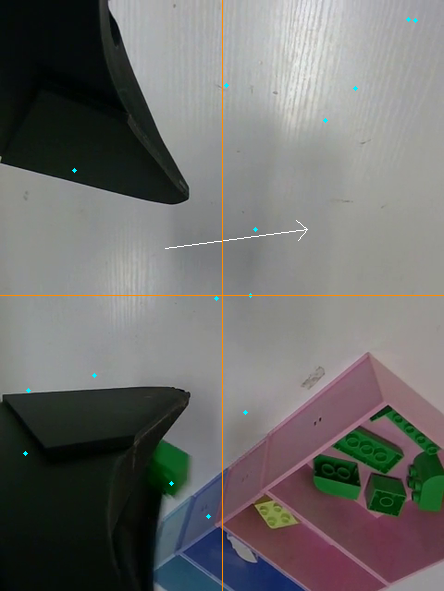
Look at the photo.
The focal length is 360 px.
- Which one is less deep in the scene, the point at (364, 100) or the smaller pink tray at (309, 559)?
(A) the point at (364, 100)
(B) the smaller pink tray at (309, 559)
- A
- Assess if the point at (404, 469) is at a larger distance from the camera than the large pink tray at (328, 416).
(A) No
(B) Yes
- B
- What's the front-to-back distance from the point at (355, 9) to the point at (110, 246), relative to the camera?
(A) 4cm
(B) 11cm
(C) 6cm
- B
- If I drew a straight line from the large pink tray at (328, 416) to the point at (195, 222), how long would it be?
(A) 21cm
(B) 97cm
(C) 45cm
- A
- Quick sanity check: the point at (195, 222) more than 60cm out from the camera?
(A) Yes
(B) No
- B
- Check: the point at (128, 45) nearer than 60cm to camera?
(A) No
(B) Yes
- B
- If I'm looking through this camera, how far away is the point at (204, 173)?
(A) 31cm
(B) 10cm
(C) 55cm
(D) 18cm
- A
